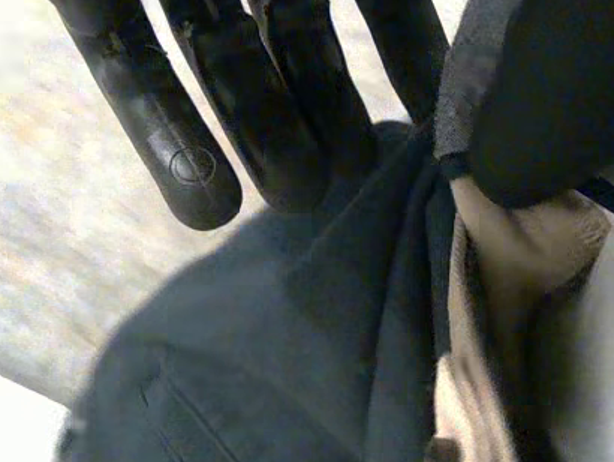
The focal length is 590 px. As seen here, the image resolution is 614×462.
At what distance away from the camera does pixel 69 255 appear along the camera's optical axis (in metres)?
0.47

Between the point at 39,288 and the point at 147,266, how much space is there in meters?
0.08

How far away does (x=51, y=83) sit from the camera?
1.519ft

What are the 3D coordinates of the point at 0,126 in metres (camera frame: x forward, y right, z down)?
(0.464, -0.231, -0.079)

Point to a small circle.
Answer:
(189, 165)

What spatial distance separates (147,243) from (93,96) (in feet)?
0.39

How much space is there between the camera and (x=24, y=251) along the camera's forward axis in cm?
46.8

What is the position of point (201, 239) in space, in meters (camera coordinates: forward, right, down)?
(0.470, -0.082, 0.006)

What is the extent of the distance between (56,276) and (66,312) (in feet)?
0.10

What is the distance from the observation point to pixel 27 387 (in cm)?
47.3

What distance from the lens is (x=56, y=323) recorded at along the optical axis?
471mm

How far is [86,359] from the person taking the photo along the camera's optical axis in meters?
0.47

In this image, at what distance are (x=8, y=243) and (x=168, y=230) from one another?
0.393 ft

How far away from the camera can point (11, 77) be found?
0.46 meters

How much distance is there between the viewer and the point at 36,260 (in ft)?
1.54
